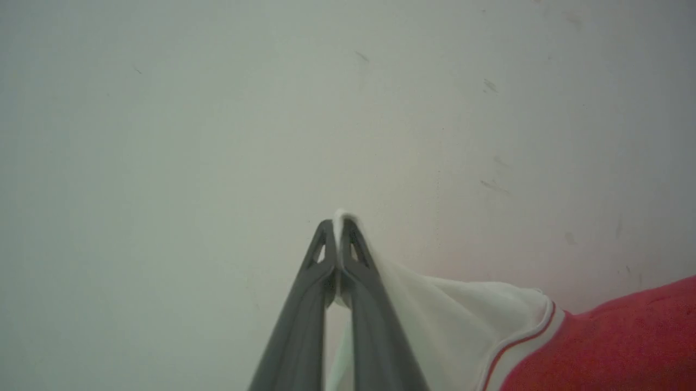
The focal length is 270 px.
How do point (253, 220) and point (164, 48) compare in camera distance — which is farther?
point (164, 48)

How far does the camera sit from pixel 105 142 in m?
0.257

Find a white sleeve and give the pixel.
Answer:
(462,320)

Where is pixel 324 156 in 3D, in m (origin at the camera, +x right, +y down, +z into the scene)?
(-0.018, -0.026, 0.219)

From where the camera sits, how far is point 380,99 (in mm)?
226

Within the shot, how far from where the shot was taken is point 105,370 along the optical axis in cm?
20.2

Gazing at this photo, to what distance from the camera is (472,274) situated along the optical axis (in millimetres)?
213

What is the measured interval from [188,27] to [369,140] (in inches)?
8.67

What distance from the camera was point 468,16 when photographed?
0.225 m

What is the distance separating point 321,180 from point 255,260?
0.079m

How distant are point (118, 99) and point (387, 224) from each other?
293 mm

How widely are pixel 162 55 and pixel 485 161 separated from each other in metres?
0.328

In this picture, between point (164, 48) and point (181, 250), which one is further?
point (164, 48)

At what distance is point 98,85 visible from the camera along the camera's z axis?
0.857 ft

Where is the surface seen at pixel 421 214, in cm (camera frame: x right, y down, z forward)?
(5.9, 2.1, 20.8)

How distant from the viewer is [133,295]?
7.83 inches

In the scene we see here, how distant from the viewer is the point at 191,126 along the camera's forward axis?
0.249m
